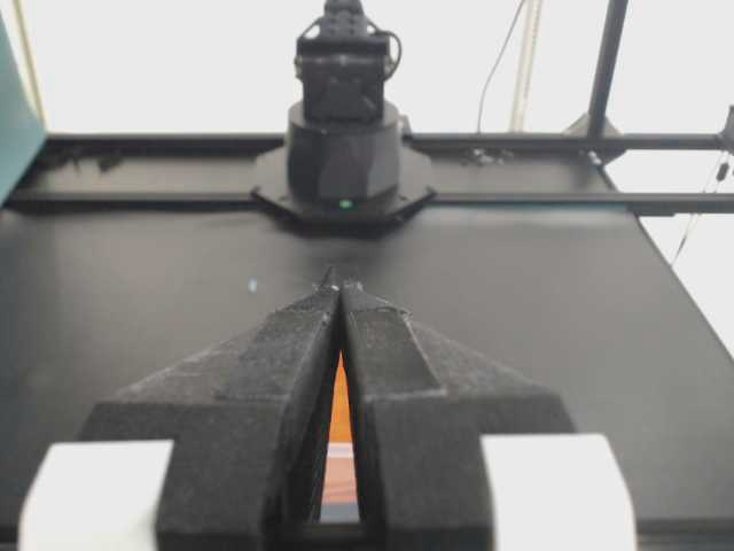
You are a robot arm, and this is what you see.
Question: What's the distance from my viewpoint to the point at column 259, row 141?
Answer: 0.970 m

